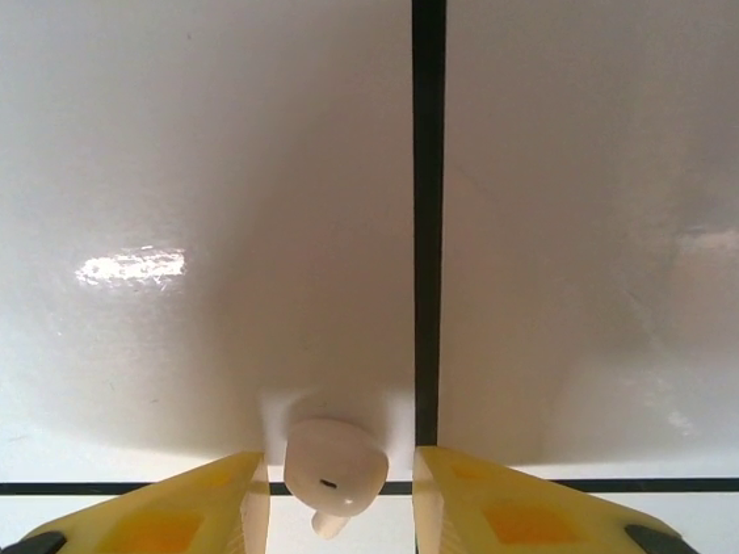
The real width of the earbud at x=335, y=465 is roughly 16 mm.
